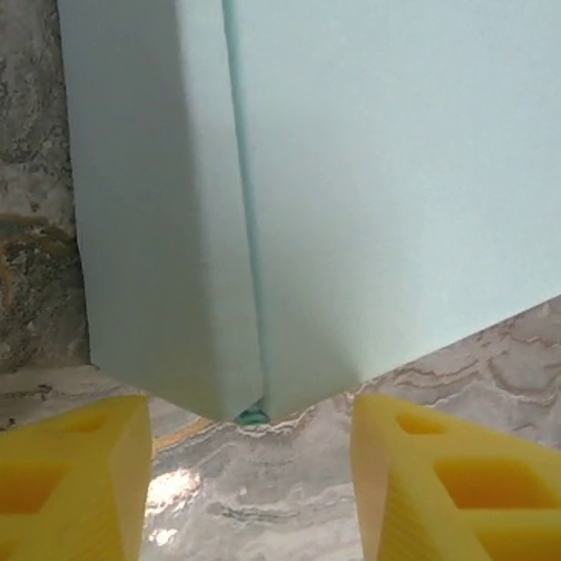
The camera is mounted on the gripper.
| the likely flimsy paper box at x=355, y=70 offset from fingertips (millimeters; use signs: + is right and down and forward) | 16, -50, 23 |
